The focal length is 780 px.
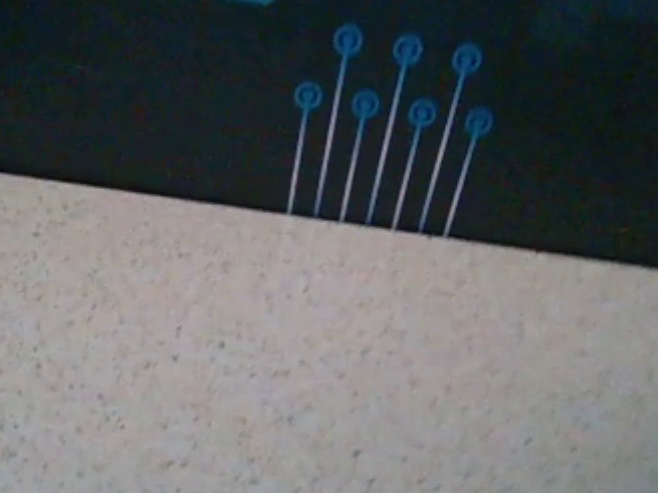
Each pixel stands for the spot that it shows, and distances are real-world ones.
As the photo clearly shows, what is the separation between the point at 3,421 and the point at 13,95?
23.9 cm

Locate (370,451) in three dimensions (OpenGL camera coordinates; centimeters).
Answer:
(2.0, -10.0, -37.5)

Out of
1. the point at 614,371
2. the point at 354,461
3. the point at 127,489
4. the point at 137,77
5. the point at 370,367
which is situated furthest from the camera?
the point at 137,77

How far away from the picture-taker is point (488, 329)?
470mm

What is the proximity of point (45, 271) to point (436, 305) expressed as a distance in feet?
0.767

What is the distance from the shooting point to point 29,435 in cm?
34.6

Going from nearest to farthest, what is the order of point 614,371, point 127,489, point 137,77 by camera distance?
point 127,489, point 614,371, point 137,77

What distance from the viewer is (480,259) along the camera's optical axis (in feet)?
1.750

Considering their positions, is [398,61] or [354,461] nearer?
[354,461]

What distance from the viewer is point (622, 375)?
456 millimetres

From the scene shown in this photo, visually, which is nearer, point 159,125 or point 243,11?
point 243,11

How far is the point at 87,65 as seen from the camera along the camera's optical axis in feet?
1.602

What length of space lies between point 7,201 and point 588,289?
38.5 centimetres

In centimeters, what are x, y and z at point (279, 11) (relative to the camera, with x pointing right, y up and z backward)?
(-3.0, 14.0, -47.1)

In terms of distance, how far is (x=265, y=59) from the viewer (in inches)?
19.16

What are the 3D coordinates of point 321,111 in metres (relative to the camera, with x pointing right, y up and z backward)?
(-0.005, 0.086, -0.504)

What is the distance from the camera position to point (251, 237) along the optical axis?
507 millimetres

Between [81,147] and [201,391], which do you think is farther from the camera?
[81,147]

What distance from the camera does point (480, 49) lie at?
1.584ft

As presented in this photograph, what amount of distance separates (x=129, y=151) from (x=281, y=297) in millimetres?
154

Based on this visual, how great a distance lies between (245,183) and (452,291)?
0.156 m

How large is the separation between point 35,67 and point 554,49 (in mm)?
321

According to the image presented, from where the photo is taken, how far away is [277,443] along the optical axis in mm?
368
